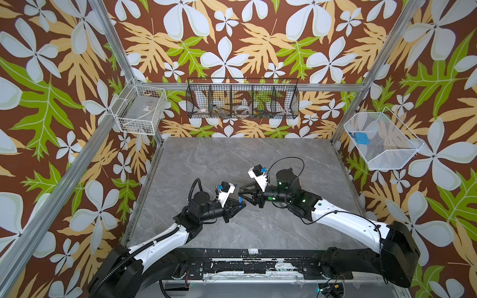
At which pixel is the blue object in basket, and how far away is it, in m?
(361, 137), 0.875 m
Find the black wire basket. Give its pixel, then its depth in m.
(218, 98), 1.017 m
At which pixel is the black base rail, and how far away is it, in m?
(202, 264), 0.766 m
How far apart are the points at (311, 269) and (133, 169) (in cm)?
97.2
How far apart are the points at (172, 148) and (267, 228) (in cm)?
76.3
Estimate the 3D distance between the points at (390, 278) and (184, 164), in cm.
100.3
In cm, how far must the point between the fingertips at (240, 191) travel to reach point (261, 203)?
11.0
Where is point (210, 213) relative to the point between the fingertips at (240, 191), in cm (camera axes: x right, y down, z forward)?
-11.1, 7.7, -3.9
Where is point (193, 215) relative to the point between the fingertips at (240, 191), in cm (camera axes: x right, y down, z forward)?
-16.8, 7.5, -7.0
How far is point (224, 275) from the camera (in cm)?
74.4
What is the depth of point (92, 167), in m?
0.680
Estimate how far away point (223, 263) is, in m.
0.771
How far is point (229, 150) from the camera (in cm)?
118.2
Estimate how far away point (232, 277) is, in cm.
74.5
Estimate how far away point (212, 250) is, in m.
0.824
